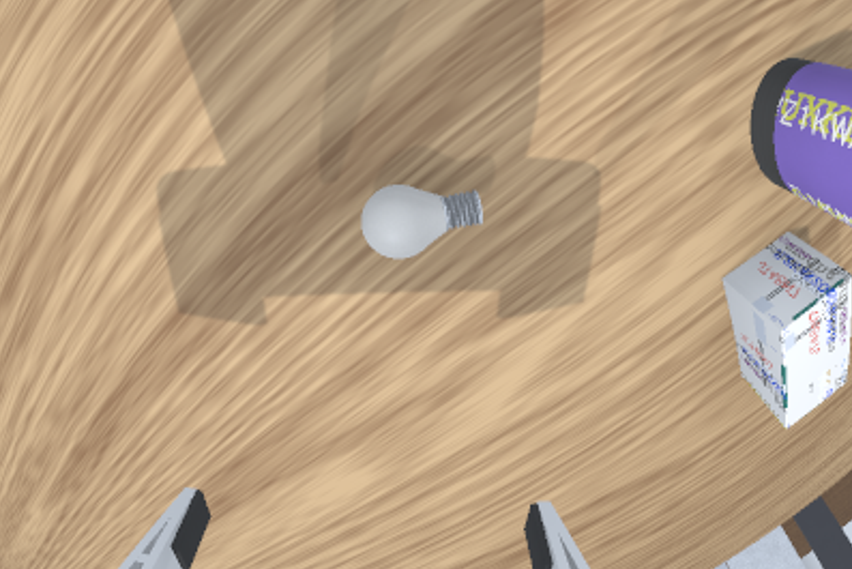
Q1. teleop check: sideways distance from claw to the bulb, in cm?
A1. Right: 1.2 cm.

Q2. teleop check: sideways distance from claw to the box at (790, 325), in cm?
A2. Right: 16.2 cm.

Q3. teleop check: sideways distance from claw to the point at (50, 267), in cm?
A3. Left: 13.9 cm.

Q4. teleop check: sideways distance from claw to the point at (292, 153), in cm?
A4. Left: 2.8 cm.

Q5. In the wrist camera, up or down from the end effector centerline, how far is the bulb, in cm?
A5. Up: 5.6 cm.

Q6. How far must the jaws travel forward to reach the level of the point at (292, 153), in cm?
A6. 8.1 cm.

